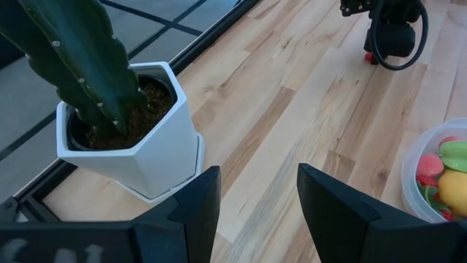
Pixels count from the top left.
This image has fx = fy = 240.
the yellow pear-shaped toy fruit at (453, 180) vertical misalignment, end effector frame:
down: 91 millimeters
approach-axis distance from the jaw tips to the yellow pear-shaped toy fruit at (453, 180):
148 millimeters
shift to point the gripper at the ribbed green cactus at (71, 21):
left: 123 millimeters; up: 73 millimeters
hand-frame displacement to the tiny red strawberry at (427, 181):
right: 224 millimeters; down: 98 millimeters; forward: 154 millimeters
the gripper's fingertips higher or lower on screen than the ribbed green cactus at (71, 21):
lower
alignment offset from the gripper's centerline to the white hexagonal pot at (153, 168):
left: 97 millimeters; down: 63 millimeters
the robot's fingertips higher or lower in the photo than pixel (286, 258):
higher
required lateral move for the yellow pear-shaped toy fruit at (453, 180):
right
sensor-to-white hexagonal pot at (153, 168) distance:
246 millimeters
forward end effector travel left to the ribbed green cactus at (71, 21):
79 millimeters
